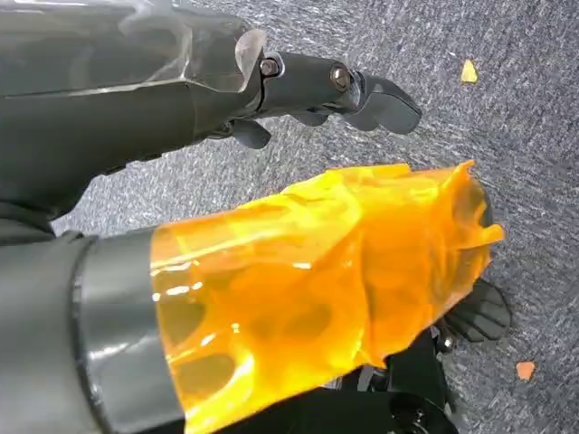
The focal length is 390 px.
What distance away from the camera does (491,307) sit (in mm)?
670

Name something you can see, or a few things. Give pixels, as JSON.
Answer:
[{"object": "orange translucent film", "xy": [310, 289]}]

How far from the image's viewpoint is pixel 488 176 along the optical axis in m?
0.65

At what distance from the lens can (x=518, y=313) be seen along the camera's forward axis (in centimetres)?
63.8

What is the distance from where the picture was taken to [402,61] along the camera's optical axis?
2.396 ft

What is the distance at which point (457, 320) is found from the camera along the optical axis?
698mm

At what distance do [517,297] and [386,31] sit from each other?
543mm

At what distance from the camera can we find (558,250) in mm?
599

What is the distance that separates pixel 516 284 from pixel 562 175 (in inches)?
7.52

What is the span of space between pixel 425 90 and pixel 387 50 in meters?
0.11

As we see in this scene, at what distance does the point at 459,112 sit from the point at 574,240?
28.1cm

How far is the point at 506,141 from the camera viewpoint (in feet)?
2.08

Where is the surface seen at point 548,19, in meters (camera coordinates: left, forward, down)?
(-0.407, 0.589, -0.311)

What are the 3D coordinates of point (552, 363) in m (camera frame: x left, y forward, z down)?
(-0.431, 0.612, 0.241)

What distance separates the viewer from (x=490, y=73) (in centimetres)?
64.2
